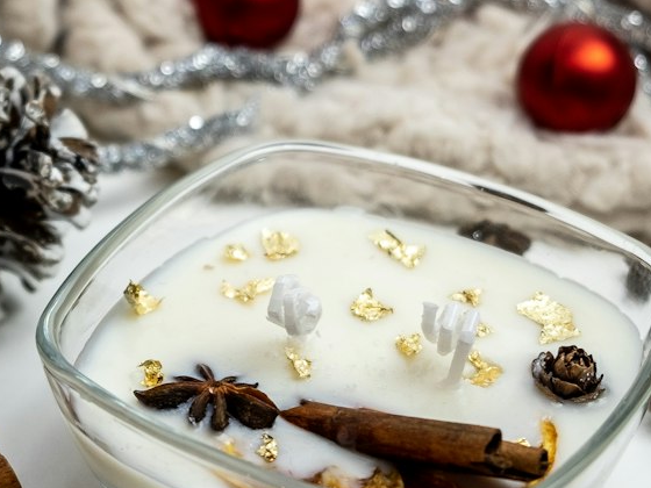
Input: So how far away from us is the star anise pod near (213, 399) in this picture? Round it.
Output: approximately 40 centimetres
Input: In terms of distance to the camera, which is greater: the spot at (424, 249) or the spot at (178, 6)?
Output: the spot at (178, 6)
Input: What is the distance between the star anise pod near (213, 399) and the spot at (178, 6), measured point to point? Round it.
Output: approximately 20 centimetres
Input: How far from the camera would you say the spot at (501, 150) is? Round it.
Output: approximately 51 centimetres
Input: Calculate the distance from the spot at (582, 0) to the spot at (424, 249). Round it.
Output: approximately 14 centimetres
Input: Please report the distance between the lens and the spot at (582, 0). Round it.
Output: approximately 56 centimetres
